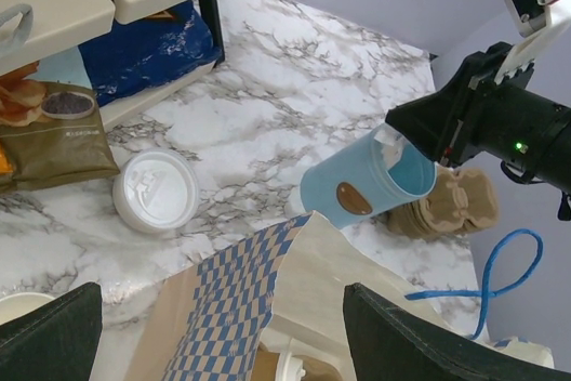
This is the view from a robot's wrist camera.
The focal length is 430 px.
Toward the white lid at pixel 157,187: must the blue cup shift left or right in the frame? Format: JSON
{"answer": "left"}
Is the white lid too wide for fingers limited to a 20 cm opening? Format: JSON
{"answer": false}
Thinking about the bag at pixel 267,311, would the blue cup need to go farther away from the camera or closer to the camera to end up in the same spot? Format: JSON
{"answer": "closer"}
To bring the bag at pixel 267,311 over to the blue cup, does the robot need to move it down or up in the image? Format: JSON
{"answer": "up"}
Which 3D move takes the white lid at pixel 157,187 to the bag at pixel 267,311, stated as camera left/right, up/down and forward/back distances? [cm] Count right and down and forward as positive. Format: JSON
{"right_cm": 10.9, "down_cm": 9.9, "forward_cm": -24.6}
